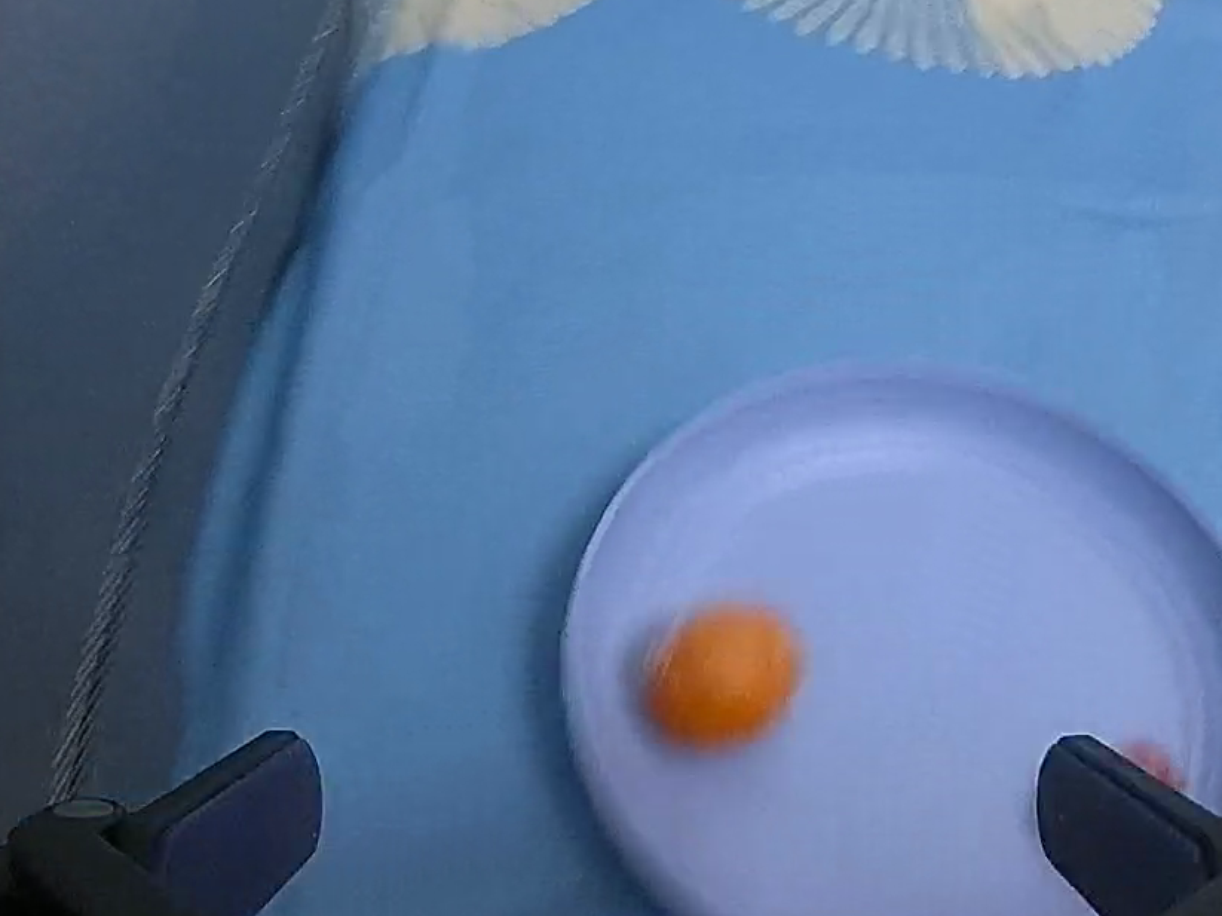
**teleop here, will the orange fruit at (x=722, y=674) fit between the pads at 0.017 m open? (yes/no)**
No

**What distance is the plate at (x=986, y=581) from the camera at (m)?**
0.314 m

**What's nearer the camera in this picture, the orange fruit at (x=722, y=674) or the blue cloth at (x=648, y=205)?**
The orange fruit

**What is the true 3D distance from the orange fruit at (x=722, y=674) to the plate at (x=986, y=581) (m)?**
0.094 m

